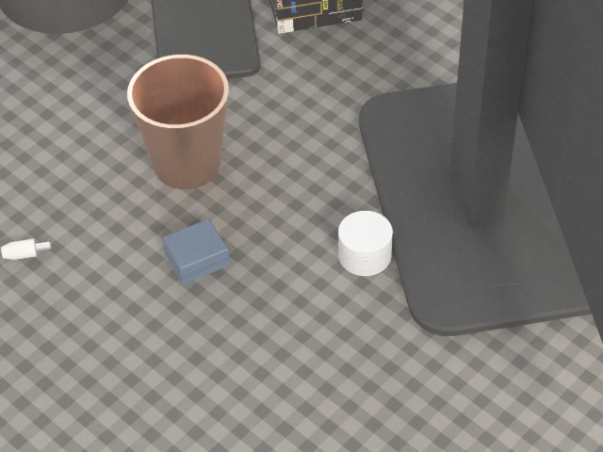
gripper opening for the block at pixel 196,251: 0.04 m
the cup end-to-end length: 0.09 m
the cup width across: 0.06 m
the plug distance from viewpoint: 1.05 m
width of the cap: 0.04 m
